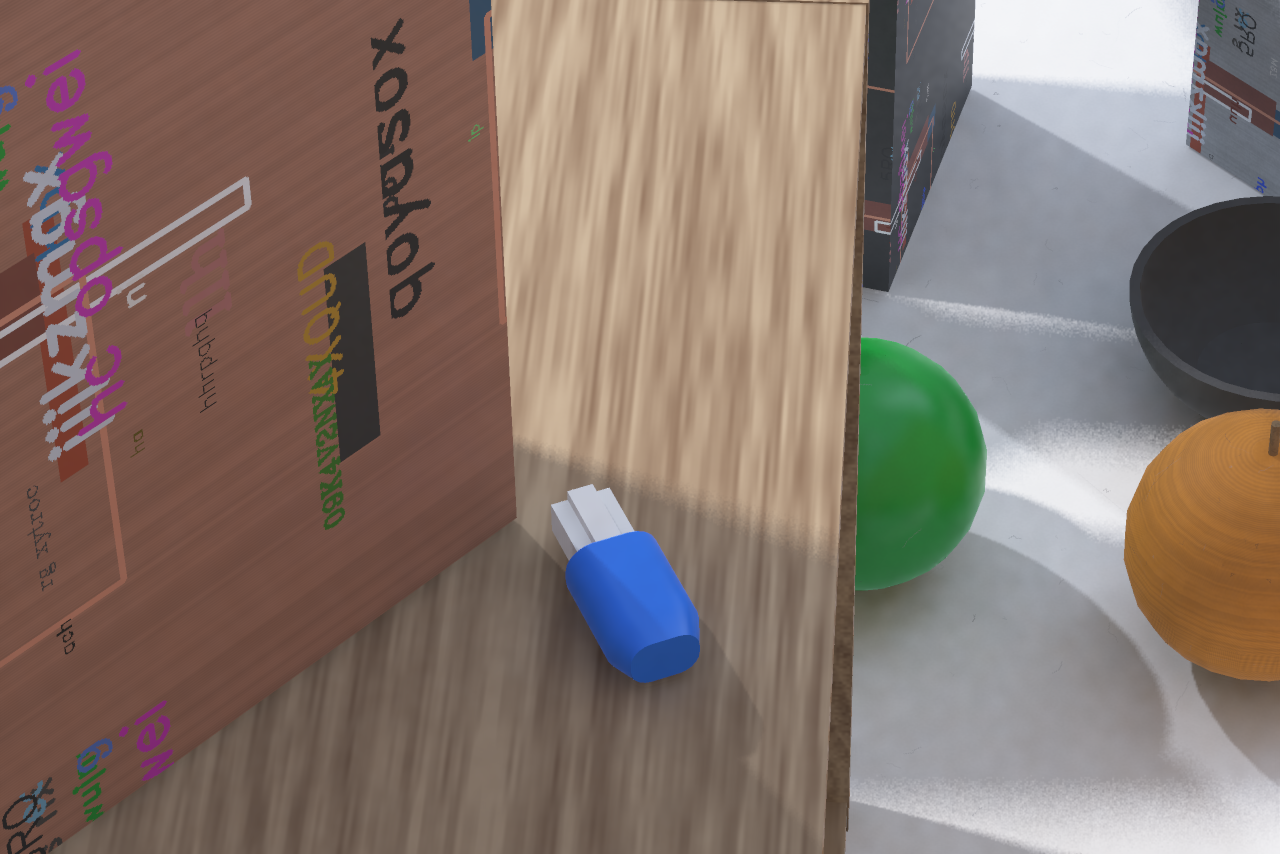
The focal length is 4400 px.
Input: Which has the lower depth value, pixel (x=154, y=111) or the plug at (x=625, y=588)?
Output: pixel (x=154, y=111)
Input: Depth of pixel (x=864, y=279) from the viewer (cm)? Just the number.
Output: 126.1
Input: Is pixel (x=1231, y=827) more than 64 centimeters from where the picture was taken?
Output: Yes.
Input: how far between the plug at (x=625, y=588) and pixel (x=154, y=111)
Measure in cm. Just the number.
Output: 14.9
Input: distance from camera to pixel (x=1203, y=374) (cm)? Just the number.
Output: 118.7
